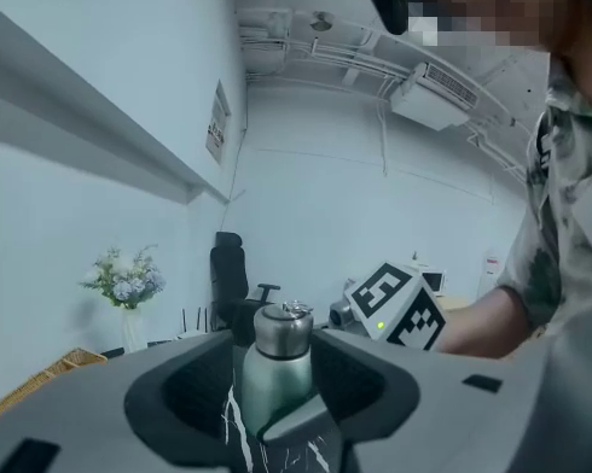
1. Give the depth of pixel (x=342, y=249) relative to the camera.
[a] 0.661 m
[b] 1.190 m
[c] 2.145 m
c
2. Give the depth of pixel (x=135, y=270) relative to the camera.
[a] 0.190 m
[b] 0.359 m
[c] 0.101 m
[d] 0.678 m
b
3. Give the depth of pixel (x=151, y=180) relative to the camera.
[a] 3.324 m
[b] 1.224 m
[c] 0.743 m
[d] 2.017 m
c
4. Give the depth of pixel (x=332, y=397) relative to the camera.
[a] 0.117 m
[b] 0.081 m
b
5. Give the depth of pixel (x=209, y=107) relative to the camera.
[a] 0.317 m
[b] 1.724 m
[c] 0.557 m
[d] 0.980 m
d
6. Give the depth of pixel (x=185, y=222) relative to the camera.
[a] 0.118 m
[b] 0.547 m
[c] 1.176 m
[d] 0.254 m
c
